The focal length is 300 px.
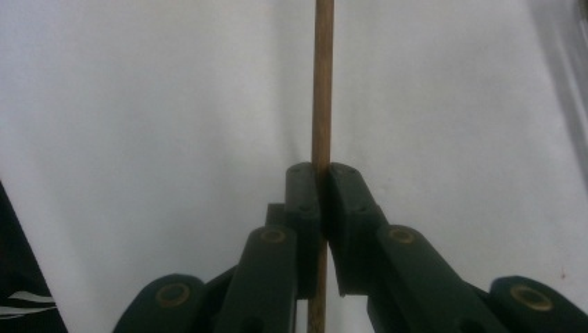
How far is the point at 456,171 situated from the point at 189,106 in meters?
0.12

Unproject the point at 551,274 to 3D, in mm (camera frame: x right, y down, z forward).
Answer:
(124, 52, 144)

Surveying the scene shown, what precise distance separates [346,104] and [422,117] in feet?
0.12

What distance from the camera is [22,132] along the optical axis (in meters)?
0.13

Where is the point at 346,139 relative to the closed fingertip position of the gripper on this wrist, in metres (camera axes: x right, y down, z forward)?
(0.015, -0.019, 0.023)

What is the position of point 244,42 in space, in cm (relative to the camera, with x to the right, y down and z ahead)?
(-2.1, -5.4, 13.1)

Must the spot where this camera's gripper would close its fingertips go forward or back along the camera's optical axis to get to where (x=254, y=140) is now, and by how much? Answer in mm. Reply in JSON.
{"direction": "forward", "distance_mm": 21}

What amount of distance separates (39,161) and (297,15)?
128mm

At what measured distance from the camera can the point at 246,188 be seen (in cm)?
13.4

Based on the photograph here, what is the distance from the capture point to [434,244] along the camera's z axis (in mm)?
140

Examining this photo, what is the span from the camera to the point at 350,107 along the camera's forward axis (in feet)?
0.44

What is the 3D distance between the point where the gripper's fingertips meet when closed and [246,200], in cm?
3.8

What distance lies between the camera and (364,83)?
0.442 ft

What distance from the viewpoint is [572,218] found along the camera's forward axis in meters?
0.14

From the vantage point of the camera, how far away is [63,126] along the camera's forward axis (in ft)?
0.42

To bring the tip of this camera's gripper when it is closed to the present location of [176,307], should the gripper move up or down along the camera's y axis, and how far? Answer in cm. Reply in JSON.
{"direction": "down", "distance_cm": 1.7}

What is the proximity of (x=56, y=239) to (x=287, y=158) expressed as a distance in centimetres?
10.7

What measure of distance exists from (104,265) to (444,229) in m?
0.15

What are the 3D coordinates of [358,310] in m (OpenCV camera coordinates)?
(0.030, 0.066, 0.139)

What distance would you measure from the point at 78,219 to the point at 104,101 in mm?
53

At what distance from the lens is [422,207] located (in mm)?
139

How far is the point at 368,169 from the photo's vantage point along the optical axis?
13.7cm
